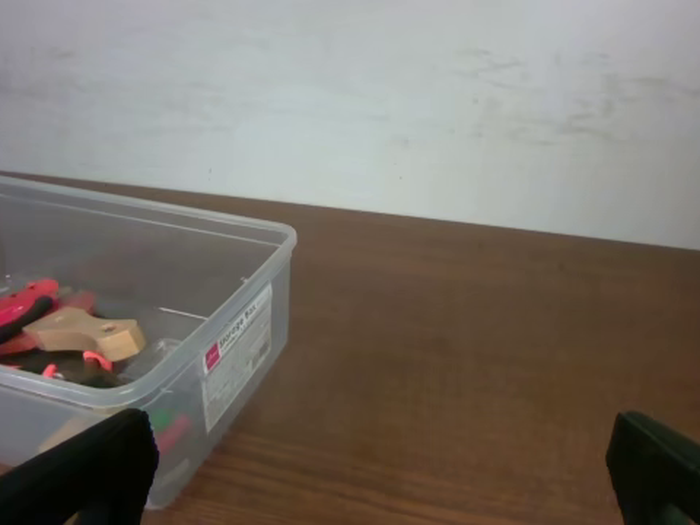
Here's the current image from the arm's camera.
- the spot at [341, 156] vs the spot at [671, 41] nearer camera: The spot at [671, 41]
- the spot at [397, 129] vs the spot at [515, 496] nearer camera: The spot at [515, 496]
- the spot at [394, 127] vs the spot at [693, 328] nearer camera: The spot at [693, 328]
- the spot at [216, 203] depth: 652 millimeters
- Euclidean distance the spot at [341, 156] to the spot at [394, 127]: 78 millimeters
- straight-line distance the spot at [671, 41] to the spot at [216, 203]: 565 millimeters
- straight-line distance the spot at [515, 496] to the spot at [693, 328]: 277 millimeters
